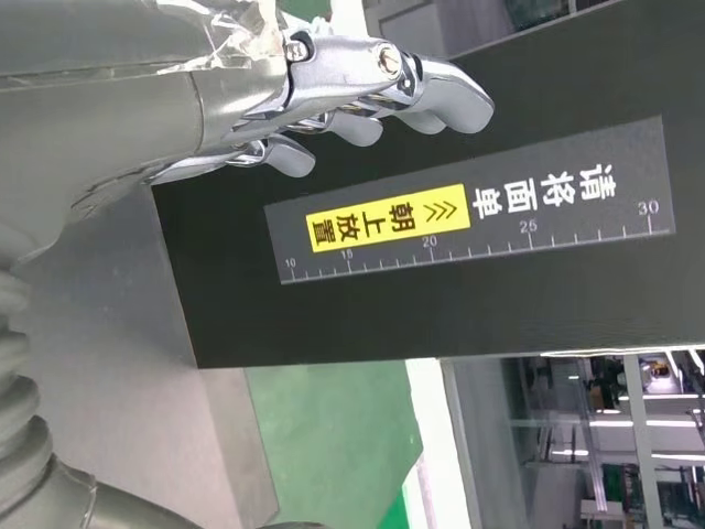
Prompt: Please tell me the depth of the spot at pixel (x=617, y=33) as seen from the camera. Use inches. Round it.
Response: Maybe 7 in.

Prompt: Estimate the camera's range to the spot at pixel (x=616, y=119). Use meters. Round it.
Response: It's roughly 0.17 m from the lens.

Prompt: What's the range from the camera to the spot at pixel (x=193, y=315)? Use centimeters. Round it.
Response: The camera is 29 cm from the spot at pixel (x=193, y=315).

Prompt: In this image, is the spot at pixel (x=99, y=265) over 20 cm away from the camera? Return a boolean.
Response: true

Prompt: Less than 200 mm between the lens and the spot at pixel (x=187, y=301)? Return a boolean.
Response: false

